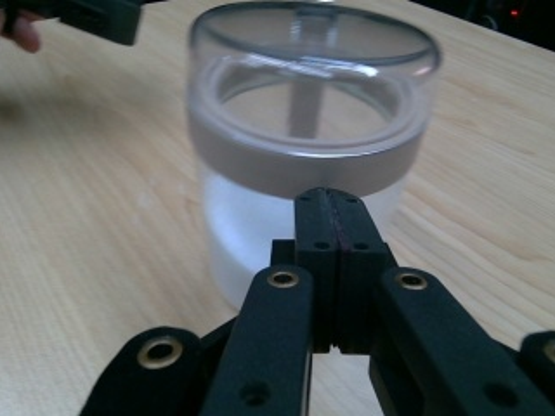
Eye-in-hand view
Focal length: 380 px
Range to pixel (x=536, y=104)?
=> 32.1cm from the camera.
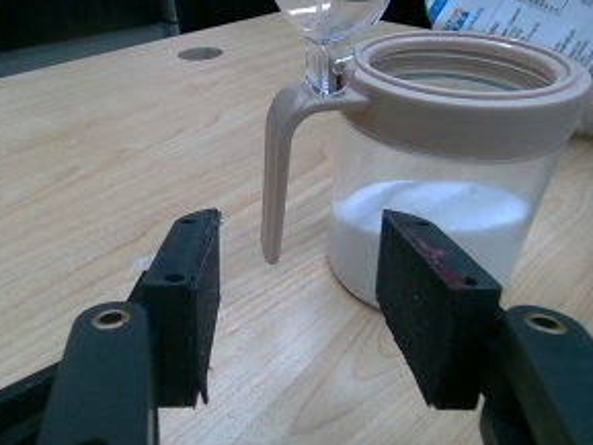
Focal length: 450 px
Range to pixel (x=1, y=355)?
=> 16.4cm from the camera.
